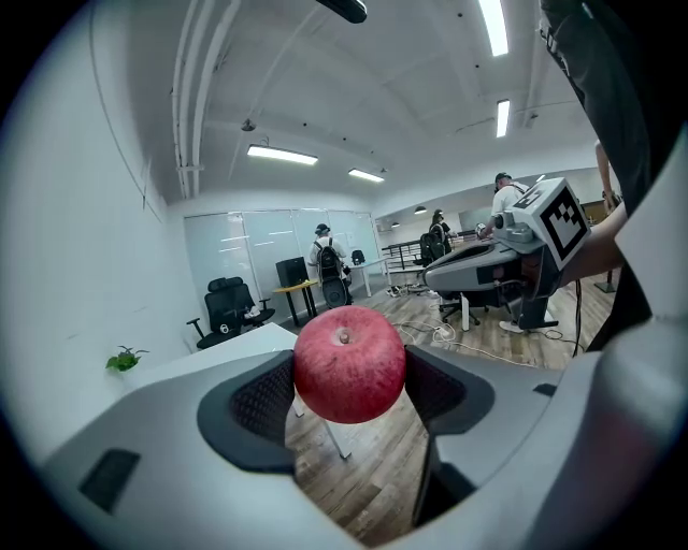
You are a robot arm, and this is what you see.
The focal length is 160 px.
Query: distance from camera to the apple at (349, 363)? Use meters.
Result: Its depth is about 0.067 meters.
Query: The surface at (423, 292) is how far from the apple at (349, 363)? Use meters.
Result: Looks like 3.416 meters.
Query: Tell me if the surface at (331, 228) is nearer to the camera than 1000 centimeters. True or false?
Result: true
